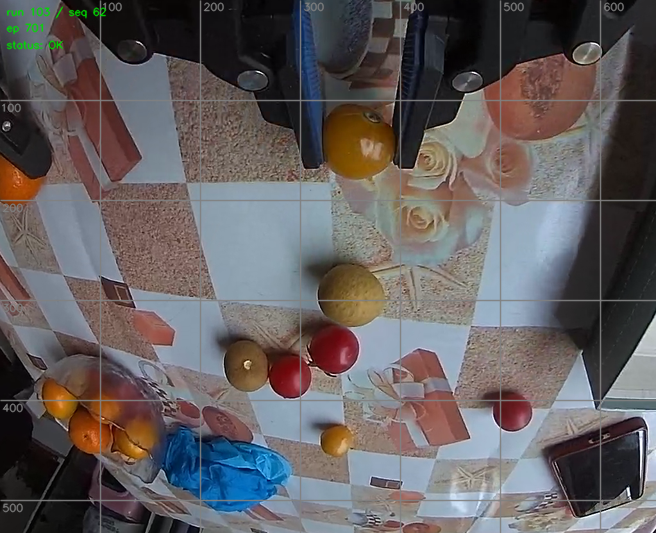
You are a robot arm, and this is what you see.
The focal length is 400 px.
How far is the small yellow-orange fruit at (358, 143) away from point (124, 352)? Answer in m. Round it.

0.25 m.

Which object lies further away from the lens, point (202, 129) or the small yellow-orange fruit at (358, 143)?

Point (202, 129).

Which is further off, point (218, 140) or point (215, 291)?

Point (215, 291).

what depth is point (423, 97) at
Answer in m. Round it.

0.08 m.

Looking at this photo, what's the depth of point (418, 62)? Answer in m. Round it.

0.07 m.

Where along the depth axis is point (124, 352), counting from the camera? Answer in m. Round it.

0.27 m.

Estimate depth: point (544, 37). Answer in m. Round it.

0.06 m.

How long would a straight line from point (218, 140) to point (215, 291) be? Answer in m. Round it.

0.08 m.

